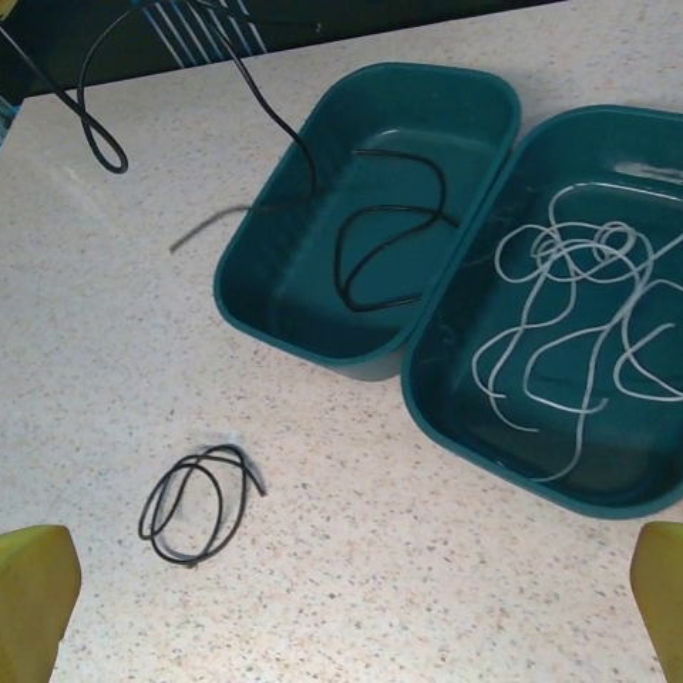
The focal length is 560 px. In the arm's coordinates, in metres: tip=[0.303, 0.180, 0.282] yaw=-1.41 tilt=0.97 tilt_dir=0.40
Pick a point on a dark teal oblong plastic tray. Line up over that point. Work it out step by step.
Dark teal oblong plastic tray: pixel (650, 170)
Spot straight below the gripper: (504, 605)
Gap right in the image ~ 0.132 m
Gap up in the image ~ 0.260 m
Image right, in the arm's axes = (cos(yaw), sin(yaw)) = (cos(-1.41), sin(-1.41)) = (0.160, -0.987)
Image up, in the arm's axes = (-sin(yaw), cos(yaw)) = (0.987, 0.160)
Move = gap right * image right + gap up * image up = 0.132 * (0.160, -0.987) + 0.260 * (0.987, 0.160) = (0.278, -0.089) m
Goal = tip + move = (0.303, 0.180) + (0.278, -0.089) = (0.581, 0.091) m
Distance to move = sqrt(0.278**2 + (-0.089)**2) = 0.292 m
Already lined up (within 0.02 m)? 0.292 >= 0.02, so no
